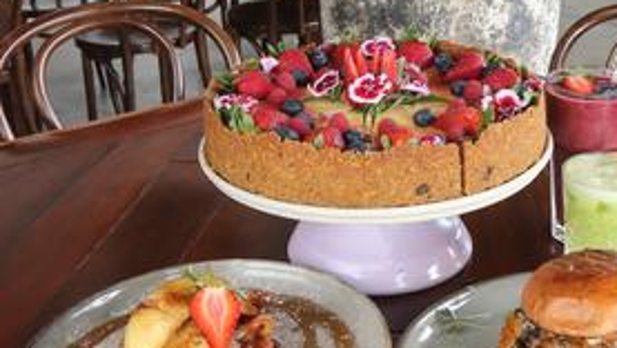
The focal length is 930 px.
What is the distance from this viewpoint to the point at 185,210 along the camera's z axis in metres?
1.27

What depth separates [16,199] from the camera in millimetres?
1324

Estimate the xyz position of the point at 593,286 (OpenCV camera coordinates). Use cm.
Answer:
(24, 9, 77)

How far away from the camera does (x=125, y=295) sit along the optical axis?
3.28 feet

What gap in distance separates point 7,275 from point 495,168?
576 mm

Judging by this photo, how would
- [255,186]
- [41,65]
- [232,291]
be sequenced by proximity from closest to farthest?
[232,291]
[255,186]
[41,65]

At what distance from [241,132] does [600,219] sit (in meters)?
0.40

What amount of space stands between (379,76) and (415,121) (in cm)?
9

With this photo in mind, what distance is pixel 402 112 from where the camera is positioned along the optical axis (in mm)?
1080

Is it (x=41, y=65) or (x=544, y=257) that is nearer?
(x=544, y=257)

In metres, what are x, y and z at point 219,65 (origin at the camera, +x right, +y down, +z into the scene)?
(-0.42, -0.52, 4.53)

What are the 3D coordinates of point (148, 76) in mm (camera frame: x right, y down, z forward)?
(-727, -447, 4350)

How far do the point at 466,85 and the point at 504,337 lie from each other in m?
0.38

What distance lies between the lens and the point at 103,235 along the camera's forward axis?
1.21 m

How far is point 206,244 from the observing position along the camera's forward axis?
1174mm

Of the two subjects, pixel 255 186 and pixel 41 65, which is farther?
pixel 41 65

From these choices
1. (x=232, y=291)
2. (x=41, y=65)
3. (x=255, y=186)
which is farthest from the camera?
(x=41, y=65)

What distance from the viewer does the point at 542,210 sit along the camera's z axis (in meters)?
1.21

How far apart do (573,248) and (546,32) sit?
2.51ft

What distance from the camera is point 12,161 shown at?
145cm

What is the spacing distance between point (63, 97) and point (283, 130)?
3303 millimetres

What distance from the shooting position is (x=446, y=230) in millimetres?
1082
